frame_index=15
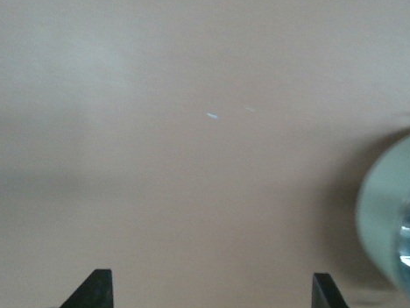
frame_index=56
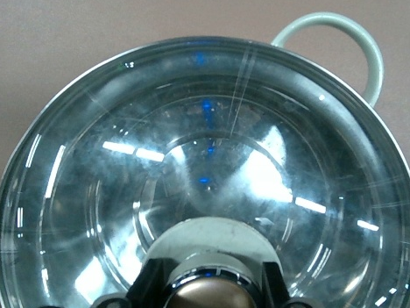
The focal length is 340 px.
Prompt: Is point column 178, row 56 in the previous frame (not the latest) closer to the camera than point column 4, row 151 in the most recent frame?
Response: No.

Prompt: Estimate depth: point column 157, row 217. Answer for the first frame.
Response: Approximately 53.6 centimeters.

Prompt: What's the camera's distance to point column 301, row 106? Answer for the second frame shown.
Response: Approximately 20.5 centimeters.

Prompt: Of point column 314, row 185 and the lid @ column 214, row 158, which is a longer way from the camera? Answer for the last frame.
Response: The lid @ column 214, row 158.

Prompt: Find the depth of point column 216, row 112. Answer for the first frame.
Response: Approximately 50.1 centimeters.

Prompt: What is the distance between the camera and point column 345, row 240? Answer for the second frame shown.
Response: Approximately 22.2 centimeters.

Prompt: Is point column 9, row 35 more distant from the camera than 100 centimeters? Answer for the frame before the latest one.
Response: No.

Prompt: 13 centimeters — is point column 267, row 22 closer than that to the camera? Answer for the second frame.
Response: No.

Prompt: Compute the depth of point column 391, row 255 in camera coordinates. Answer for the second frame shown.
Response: Approximately 19.8 centimeters.

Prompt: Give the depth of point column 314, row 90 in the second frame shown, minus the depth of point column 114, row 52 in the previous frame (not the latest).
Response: -30.8 centimeters.

